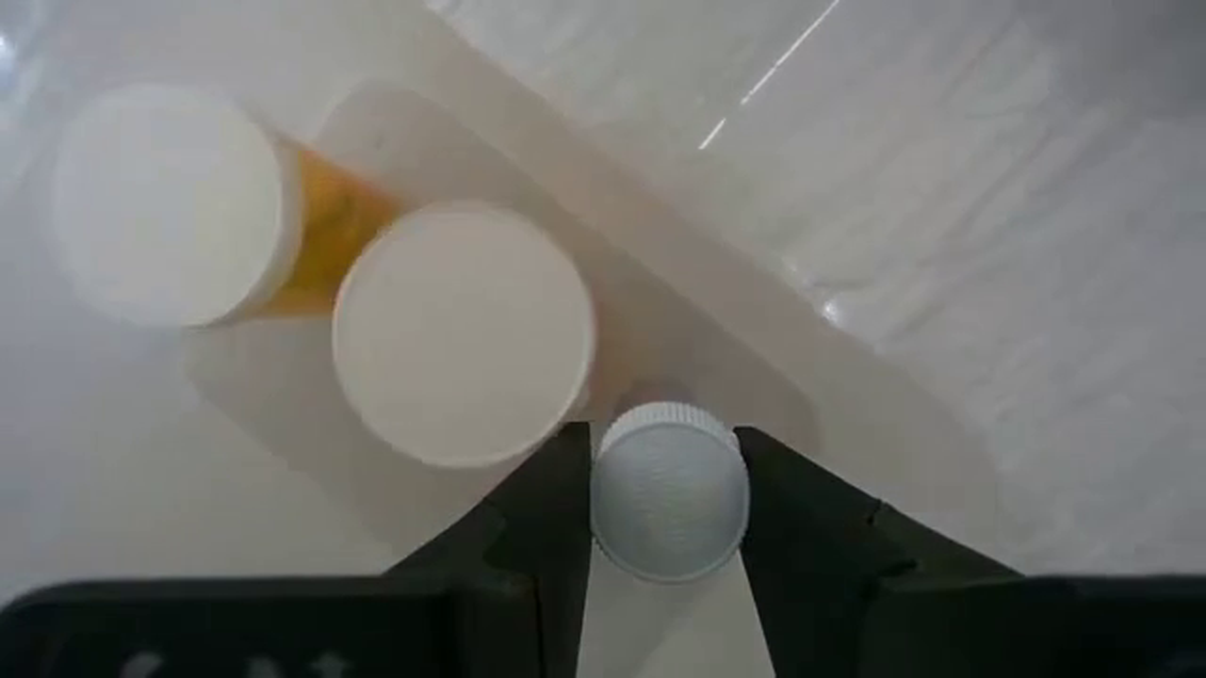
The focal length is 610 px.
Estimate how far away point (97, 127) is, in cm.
11.3
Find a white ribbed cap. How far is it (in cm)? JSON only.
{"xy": [669, 494], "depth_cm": 11.0}
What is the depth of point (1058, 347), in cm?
17.5
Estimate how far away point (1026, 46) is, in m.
0.171
